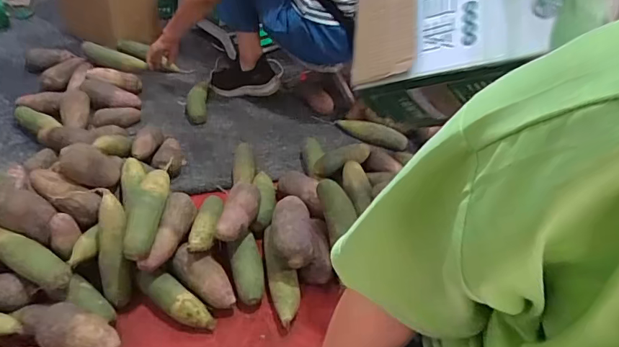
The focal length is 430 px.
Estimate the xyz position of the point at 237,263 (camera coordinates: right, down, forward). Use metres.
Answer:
(-0.139, 0.172, 0.812)

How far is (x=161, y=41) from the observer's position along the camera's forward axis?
1.185 meters

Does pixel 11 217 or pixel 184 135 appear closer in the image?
pixel 11 217

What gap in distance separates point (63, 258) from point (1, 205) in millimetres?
149

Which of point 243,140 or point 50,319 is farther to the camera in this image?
point 243,140

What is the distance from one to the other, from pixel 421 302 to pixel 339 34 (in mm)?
864

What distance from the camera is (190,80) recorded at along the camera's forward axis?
4.598ft

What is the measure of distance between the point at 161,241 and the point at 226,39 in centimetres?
93.3

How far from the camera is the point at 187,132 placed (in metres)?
1.168

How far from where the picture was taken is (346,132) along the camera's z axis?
1.245 meters

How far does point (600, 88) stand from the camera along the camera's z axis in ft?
0.592

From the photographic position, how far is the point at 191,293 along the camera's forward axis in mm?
764

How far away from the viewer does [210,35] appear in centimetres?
152.3

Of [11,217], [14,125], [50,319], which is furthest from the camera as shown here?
[14,125]

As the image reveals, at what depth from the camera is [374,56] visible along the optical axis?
0.556m

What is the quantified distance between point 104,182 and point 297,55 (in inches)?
24.00

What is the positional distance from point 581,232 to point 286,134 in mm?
1027

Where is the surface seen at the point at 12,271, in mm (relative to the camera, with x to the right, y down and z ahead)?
(-525, 175, 714)

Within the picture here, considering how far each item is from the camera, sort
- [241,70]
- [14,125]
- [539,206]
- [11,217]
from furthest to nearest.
[241,70] → [14,125] → [11,217] → [539,206]

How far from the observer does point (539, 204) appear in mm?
190

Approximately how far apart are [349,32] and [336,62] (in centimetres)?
11.8

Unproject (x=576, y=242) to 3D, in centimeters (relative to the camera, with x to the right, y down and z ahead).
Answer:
(11.5, 2.9, 20.1)
